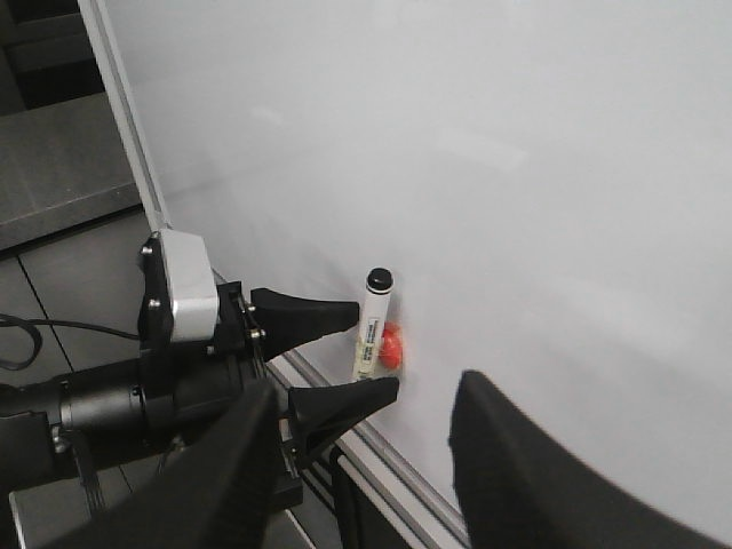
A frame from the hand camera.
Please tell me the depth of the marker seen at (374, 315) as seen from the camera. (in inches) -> 12.8 inches
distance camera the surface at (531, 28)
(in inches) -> 8.2 inches
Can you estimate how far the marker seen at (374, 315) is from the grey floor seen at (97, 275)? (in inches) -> 29.4 inches
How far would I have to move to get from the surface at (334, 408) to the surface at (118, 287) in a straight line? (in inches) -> 30.1 inches
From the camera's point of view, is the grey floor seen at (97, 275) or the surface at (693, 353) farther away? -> the grey floor seen at (97, 275)
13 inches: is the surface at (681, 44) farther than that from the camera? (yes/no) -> no
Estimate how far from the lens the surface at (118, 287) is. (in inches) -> 37.5 inches
